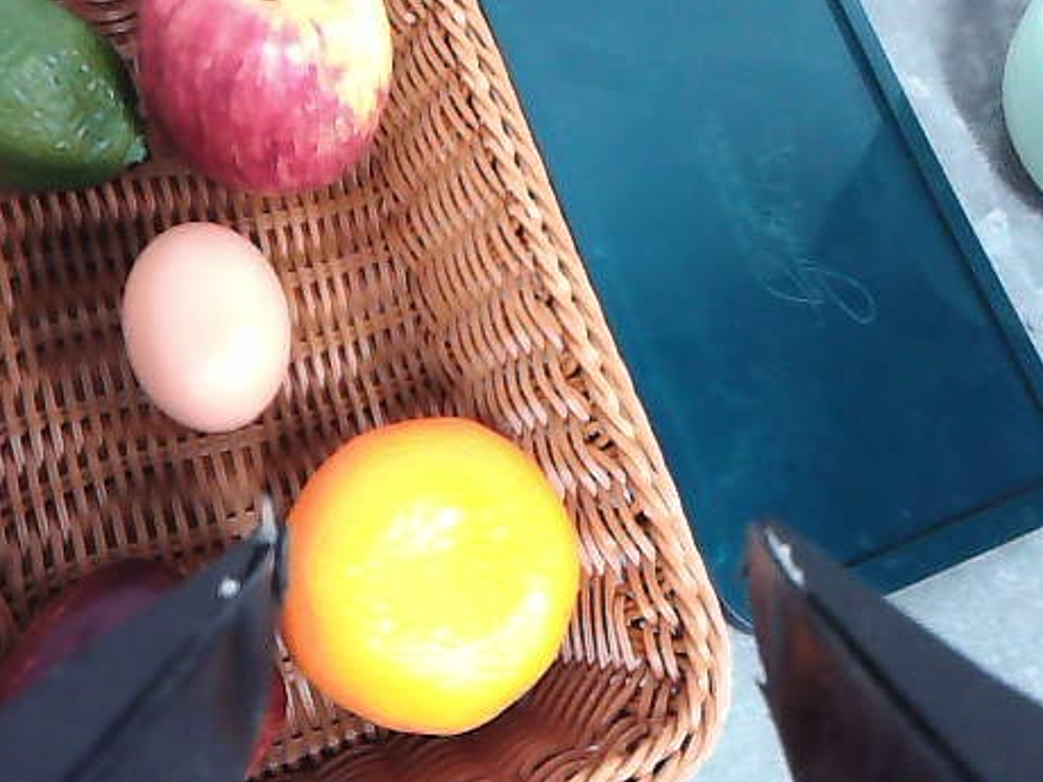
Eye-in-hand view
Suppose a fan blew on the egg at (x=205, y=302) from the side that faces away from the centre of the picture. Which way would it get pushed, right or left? right
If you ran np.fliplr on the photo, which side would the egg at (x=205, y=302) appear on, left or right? right
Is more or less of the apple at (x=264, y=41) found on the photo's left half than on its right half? more
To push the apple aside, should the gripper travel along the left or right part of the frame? left
